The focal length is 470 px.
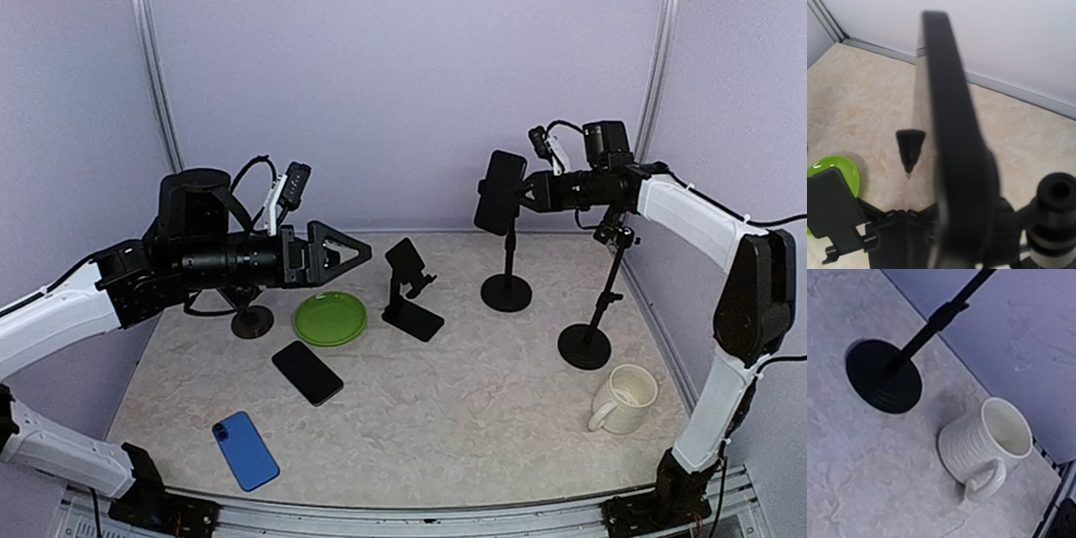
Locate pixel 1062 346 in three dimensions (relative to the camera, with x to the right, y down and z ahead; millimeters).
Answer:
(204, -94, 772)

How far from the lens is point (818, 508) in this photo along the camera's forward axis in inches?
18.08

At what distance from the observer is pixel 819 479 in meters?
0.479

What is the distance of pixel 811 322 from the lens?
0.601 m

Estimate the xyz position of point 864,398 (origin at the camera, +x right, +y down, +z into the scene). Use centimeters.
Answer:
(-9.7, -0.6, 58.5)

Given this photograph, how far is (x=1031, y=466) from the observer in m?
0.733

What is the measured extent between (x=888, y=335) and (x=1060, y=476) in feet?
1.274

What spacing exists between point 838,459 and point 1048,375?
0.435 m

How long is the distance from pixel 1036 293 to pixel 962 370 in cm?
17.9

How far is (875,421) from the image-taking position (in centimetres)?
57.7

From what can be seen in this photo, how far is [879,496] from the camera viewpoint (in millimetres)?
518

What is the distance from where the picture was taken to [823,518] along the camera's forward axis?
45.7 centimetres

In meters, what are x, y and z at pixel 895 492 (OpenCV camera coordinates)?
(-0.053, 0.103, 0.536)

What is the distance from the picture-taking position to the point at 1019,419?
62.9cm

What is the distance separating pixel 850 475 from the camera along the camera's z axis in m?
0.508
